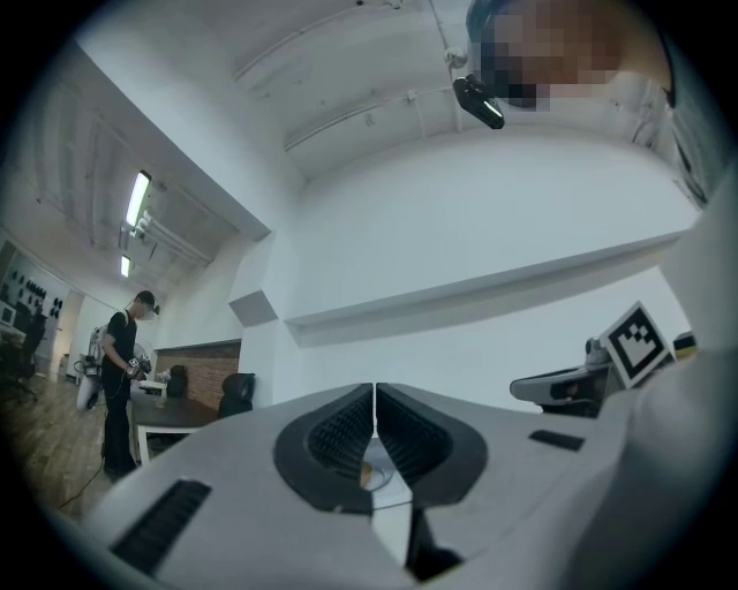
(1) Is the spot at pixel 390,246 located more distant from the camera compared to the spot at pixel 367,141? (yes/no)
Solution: No
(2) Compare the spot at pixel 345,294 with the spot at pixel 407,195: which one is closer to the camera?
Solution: The spot at pixel 345,294
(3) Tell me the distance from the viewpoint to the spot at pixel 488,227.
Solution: Approximately 74.2 centimeters
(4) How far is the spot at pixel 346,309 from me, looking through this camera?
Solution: Approximately 89.2 centimeters
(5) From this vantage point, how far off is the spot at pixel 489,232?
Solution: Approximately 73.2 centimeters
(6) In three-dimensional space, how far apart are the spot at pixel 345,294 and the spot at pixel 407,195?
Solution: Approximately 76.2 centimeters
